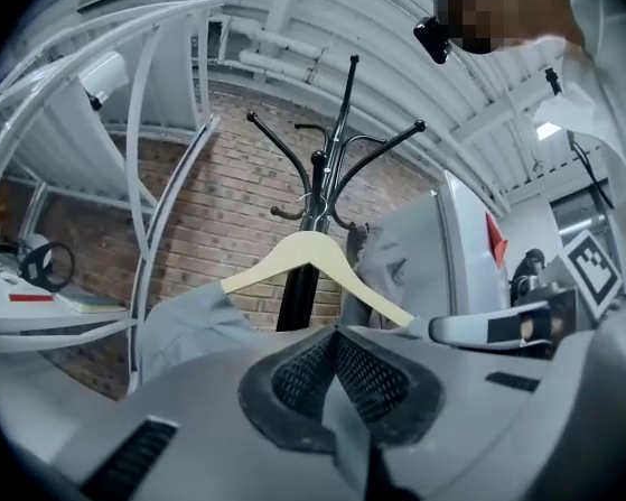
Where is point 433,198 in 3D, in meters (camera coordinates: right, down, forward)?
(0.338, -0.144, 0.391)

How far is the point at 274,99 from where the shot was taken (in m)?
1.009

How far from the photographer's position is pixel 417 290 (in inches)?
16.00

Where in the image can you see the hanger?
(307,254)

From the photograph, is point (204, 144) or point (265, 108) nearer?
point (204, 144)

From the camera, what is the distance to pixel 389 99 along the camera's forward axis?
0.964 meters

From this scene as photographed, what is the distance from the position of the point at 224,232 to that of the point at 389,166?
134.9 centimetres

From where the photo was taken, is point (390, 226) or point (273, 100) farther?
point (273, 100)

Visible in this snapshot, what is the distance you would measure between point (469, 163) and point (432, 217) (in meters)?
1.715

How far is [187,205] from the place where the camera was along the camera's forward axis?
699 millimetres

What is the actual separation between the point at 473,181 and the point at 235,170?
246.6 centimetres

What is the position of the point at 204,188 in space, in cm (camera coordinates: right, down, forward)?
(-54.3, -29.6, 74.1)

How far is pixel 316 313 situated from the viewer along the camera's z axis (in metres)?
0.811

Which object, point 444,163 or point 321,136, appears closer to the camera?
point 321,136

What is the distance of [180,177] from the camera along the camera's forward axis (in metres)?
0.622

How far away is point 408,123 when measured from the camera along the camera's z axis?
1.048 metres

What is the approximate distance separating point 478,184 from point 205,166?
9.099ft

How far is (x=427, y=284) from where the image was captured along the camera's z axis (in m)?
0.380

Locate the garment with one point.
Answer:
(185, 330)
